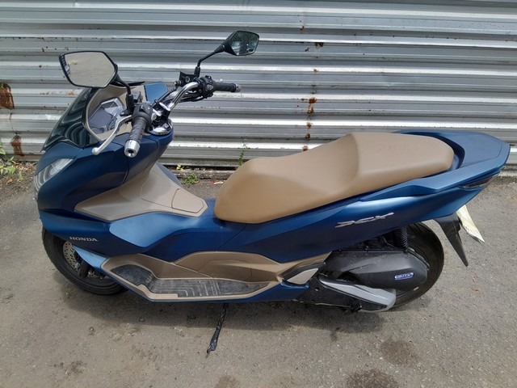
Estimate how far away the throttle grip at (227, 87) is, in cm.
154.1
